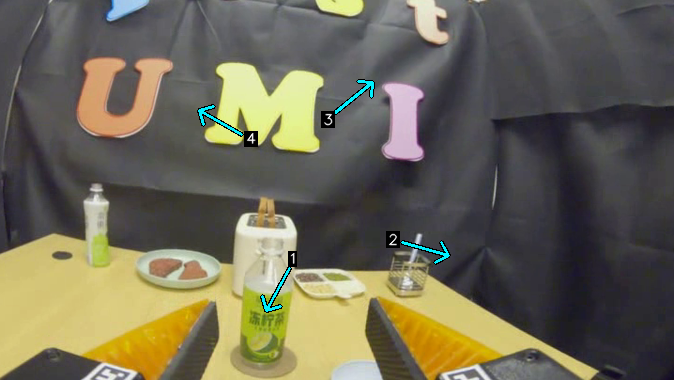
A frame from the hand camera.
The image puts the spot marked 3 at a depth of 93 cm.
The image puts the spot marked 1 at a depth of 32 cm.
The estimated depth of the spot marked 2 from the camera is 102 cm.
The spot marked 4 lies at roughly 77 cm from the camera.
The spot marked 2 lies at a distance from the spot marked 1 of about 86 cm.
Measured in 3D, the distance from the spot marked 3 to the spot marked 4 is 55 cm.
